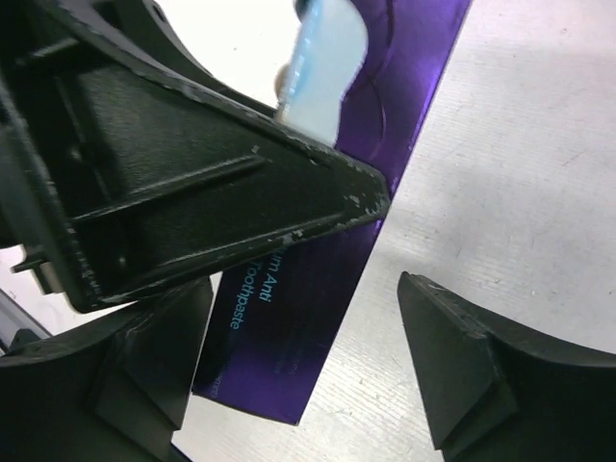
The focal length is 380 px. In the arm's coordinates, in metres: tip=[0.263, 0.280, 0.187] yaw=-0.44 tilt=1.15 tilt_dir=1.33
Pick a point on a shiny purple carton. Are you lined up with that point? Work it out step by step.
Shiny purple carton: at (294, 294)
Going straight down, the gripper lands at: (298, 277)
Offset right in the image ≈ 0.010 m
Offset up in the image ≈ -0.009 m
Image right, in the arm's axes = (cos(yaw), sin(yaw)) = (cos(-0.44), sin(-0.44)) = (0.905, -0.426)
Image up, in the arm's axes = (-sin(yaw), cos(yaw)) = (0.426, 0.905)
Move = offset right * image right + offset up * image up = 0.010 * (0.905, -0.426) + (-0.009) * (0.426, 0.905) = (0.005, -0.012) m
New position = tip + move = (0.263, 0.280) + (0.005, -0.012) = (0.268, 0.268) m
Distance to move = sqrt(0.005^2 + (-0.012)^2) = 0.013 m
Lined up (within 0.02 m)? 0.013 < 0.02, so yes
